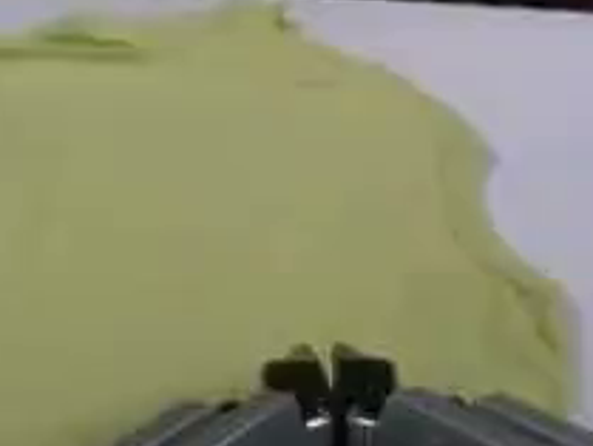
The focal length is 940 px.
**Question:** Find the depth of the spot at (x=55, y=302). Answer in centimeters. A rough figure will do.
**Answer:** 37 cm

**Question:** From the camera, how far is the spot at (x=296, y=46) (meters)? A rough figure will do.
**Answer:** 0.61 m

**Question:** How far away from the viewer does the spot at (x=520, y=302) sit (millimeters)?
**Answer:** 398 mm

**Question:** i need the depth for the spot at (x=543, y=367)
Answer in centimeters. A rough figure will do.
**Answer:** 36 cm

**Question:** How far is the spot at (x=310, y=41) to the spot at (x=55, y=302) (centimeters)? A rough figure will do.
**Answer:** 31 cm

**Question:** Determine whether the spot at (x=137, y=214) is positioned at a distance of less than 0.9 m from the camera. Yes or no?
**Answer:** Yes

